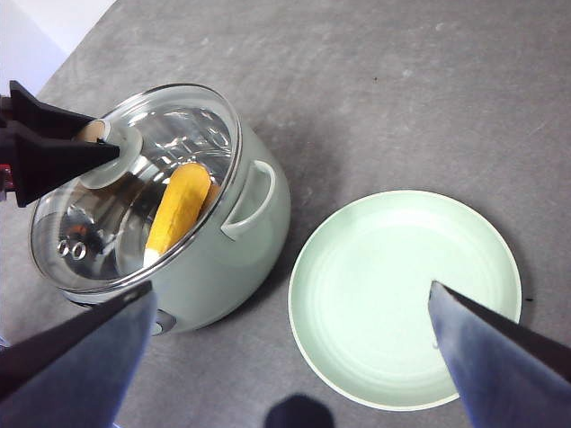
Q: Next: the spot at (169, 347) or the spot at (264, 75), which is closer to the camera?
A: The spot at (169, 347)
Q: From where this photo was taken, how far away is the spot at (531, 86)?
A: 43.4 cm
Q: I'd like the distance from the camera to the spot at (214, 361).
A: 42.4 cm
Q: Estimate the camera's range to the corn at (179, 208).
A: 42.8 cm
